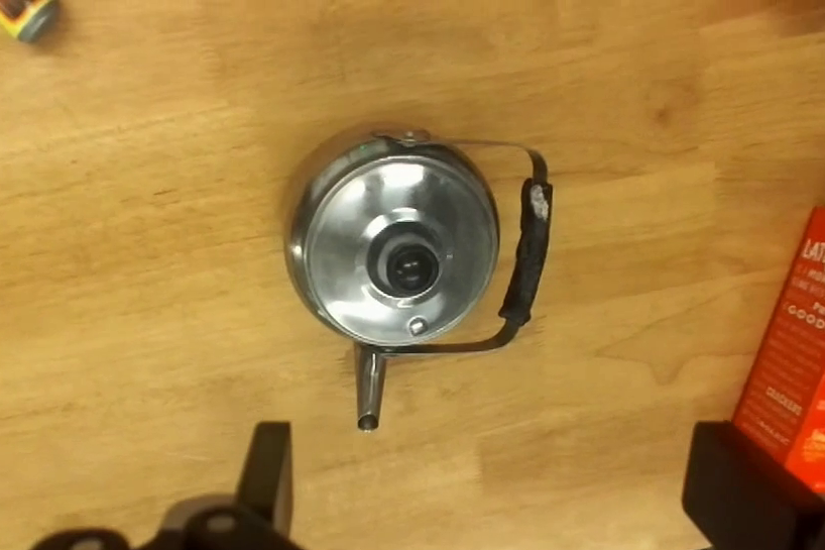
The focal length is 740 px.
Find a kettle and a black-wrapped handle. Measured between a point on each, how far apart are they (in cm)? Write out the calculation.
Kettle: pixel (393, 215), depth ≈ 34.8 cm
Black-wrapped handle: pixel (537, 190), depth ≈ 37.2 cm
Gap across the image ≈ 7.5 cm
Depth gap = 37.2 − 34.8 = 2.4 cm
Distance = √(gap across the image² + depth gap²) = √(7.5² + 2.4²) = 7.9 cm
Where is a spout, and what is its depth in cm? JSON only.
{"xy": [371, 361], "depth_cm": 41.9}
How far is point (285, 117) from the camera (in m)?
0.400
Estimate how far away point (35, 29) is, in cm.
34.6
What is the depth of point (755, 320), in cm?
49.4
